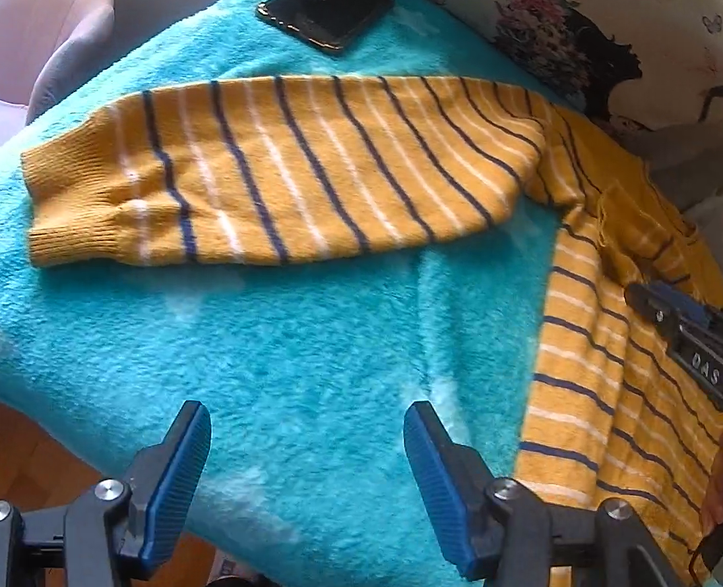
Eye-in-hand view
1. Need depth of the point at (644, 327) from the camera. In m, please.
It's roughly 0.281 m from the lens.
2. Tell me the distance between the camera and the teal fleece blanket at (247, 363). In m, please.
About 0.166 m from the camera.
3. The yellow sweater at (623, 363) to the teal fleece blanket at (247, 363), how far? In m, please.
It's about 0.243 m.
